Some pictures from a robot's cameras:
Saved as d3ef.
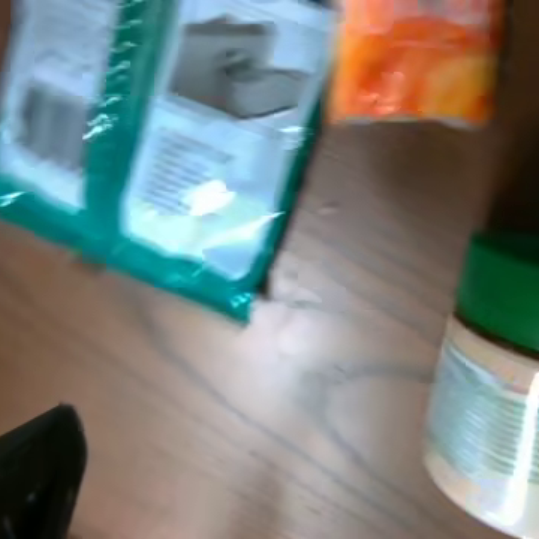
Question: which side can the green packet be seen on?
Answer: left

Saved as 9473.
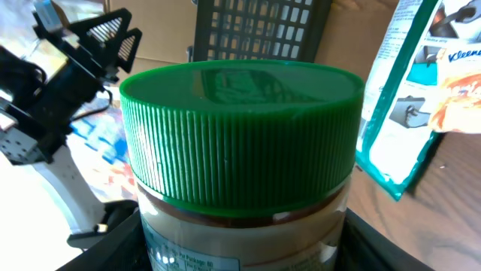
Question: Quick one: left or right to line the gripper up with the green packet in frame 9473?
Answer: right

